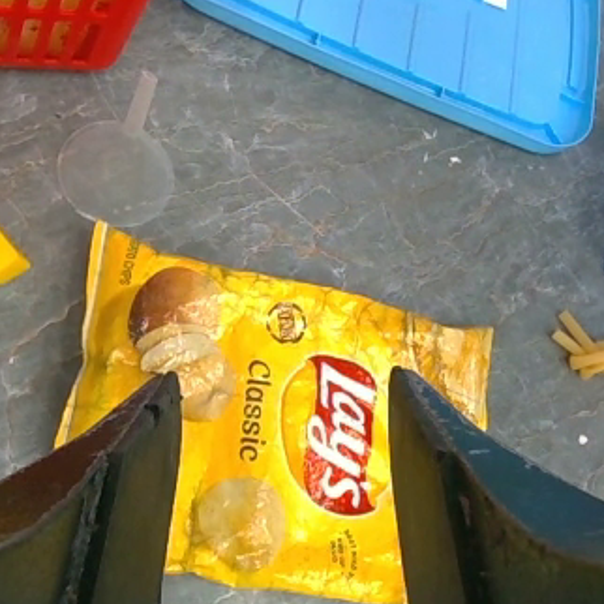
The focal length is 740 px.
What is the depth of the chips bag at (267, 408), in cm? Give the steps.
Real span ≈ 16.1 cm
Endpoints: (221, 579), (301, 284)
Apparent span = √((301 - 221)² + (579 - 284)²) = 306 px
Depth = focal length · real span / apparent span = 740 · 16.1 / 306 = 38.9 cm
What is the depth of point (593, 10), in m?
0.58
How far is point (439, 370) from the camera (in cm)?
43.5
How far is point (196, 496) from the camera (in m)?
0.35
